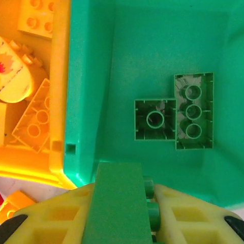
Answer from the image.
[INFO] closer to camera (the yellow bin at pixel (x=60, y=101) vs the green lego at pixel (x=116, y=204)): the green lego
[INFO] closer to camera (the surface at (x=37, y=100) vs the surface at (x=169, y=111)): the surface at (x=169, y=111)
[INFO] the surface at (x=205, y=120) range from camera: 16.7 cm
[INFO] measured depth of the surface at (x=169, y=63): 17.9 cm
